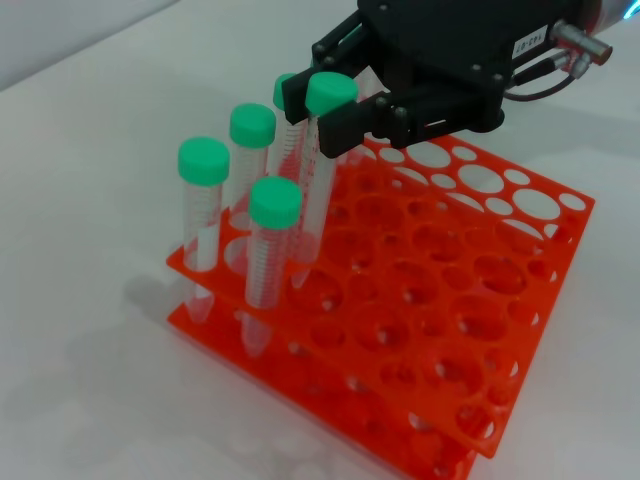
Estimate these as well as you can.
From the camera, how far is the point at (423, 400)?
26.0cm.
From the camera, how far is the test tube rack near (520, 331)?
29.2cm.
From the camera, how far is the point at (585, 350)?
35.4cm.
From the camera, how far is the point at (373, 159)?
38.4cm.
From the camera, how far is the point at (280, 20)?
57.8cm.
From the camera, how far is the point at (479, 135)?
49.6cm.
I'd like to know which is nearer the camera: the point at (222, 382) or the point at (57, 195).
The point at (222, 382).
